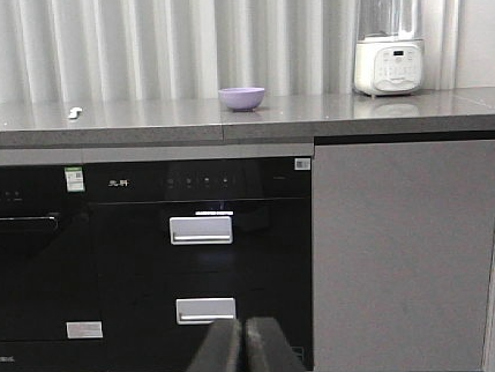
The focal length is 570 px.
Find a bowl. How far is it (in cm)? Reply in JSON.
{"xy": [241, 99], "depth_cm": 156.9}
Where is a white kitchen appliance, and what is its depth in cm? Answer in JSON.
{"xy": [388, 67], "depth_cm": 174.4}
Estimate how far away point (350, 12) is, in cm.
191.1
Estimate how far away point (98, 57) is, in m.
2.004
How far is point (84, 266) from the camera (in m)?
1.546
